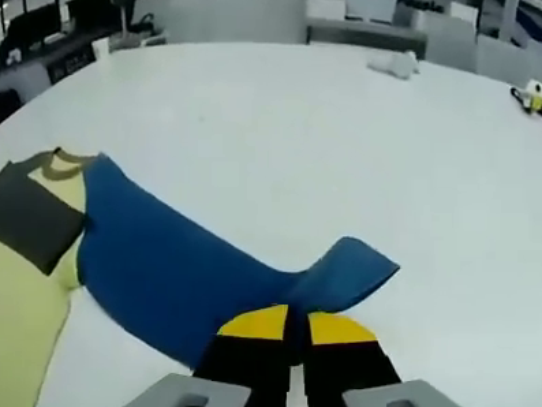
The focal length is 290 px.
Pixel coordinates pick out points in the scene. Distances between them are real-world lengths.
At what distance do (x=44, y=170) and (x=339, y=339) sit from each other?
1.612 ft

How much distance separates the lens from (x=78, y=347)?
7.33 inches

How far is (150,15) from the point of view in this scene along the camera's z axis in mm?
1834

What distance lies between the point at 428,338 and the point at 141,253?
26.8cm

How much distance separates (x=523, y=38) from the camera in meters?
1.512

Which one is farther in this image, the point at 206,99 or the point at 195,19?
the point at 195,19

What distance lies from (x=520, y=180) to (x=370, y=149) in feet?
0.860

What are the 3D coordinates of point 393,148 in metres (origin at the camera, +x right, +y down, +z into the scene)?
(0.179, -0.079, 0.390)

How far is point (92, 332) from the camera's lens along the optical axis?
0.199m

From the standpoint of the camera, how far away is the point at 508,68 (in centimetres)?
74.6

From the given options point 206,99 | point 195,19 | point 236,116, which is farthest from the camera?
point 195,19

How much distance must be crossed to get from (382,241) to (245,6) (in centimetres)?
257.8

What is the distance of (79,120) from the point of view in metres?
0.490

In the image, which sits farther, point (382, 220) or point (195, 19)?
point (195, 19)

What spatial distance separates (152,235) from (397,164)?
1.035 feet

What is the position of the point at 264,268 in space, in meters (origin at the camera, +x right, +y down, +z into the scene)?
(-0.006, 0.058, 0.253)

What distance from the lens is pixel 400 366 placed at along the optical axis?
0.179 m

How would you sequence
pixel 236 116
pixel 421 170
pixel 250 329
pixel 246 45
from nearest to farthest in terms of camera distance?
pixel 250 329 → pixel 421 170 → pixel 236 116 → pixel 246 45

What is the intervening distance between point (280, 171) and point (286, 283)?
6.15 inches

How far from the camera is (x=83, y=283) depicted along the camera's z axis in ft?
0.753

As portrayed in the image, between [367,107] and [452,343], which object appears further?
[367,107]

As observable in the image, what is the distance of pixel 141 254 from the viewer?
25.9 cm

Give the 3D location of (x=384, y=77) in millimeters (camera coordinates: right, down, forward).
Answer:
(281, -313, 632)
